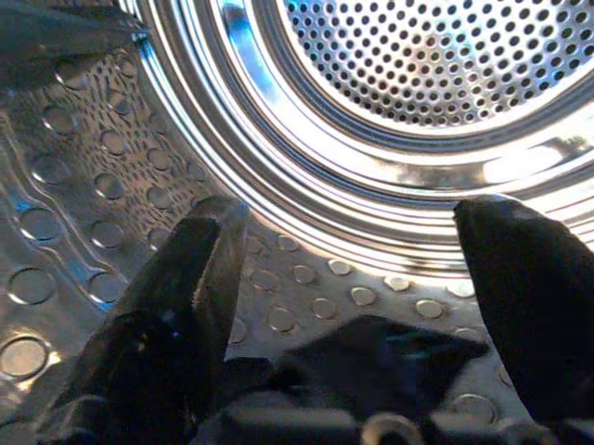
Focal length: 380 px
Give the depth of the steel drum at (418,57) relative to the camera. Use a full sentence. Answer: The distance between the lens and the steel drum at (418,57) is 38.1 centimetres.
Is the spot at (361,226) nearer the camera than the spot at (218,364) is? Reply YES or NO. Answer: NO.
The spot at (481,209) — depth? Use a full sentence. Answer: Seen from the camera, the spot at (481,209) lies at a depth of 8.7 centimetres.
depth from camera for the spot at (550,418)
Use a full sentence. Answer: From where the picture was taken, the spot at (550,418) is about 6.3 centimetres away.
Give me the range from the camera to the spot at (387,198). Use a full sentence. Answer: Seen from the camera, the spot at (387,198) lies at a depth of 40.6 centimetres.
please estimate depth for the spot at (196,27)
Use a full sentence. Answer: The spot at (196,27) appears at a camera distance of 38.2 centimetres.
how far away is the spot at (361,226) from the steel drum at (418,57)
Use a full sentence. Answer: The Euclidean distance from the steel drum at (418,57) to the spot at (361,226) measures 18.5 centimetres.
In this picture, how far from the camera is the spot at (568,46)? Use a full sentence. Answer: The distance from the camera to the spot at (568,46) is 33.7 centimetres.
